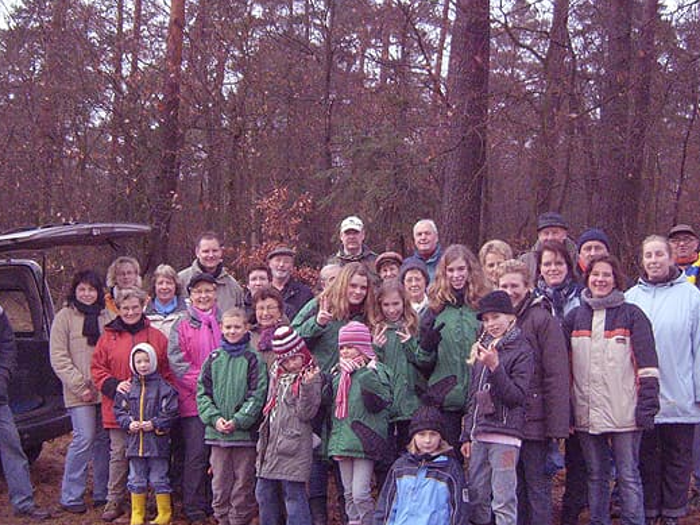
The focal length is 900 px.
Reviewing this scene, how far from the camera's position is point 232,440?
20.7 feet

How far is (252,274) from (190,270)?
0.80 m

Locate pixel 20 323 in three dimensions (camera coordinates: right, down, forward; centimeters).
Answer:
(-307, 57, 824)

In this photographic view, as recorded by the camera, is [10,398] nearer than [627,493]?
No

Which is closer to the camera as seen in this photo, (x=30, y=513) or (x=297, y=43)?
(x=30, y=513)

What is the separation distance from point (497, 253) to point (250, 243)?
9.99 meters

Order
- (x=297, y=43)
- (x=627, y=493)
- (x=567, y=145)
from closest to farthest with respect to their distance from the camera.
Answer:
(x=627, y=493)
(x=567, y=145)
(x=297, y=43)

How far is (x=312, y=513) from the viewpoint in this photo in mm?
6426

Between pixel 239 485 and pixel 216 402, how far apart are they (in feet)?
2.01

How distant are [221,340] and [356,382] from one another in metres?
1.38

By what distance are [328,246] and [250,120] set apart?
3235mm

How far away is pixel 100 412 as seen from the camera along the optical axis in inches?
286

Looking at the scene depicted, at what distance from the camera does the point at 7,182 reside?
15.0 meters

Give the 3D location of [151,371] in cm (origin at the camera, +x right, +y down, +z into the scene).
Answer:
(-149, 82, 670)

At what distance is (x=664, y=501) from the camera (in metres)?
6.29

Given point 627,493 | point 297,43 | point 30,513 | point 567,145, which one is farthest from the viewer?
point 297,43

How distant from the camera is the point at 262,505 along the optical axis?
241 inches

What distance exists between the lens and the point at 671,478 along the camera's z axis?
6.25 m

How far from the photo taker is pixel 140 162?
1489cm

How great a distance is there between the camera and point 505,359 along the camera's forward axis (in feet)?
18.1

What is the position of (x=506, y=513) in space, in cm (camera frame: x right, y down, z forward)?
(92, 149, 543)

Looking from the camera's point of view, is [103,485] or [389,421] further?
[103,485]

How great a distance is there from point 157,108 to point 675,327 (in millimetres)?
10691
